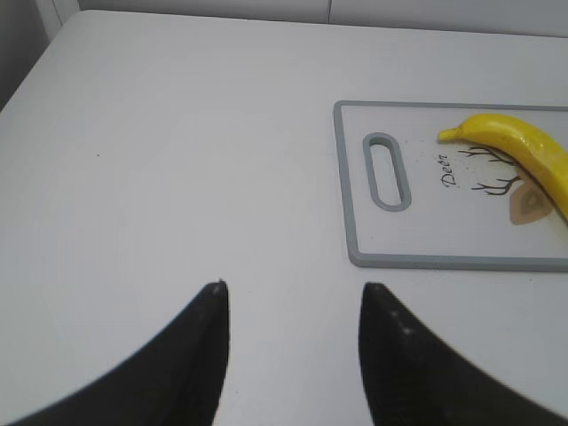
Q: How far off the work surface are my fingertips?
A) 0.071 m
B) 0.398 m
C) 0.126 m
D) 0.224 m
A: D
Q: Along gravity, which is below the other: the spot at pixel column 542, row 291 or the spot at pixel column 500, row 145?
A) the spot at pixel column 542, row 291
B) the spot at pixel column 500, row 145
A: A
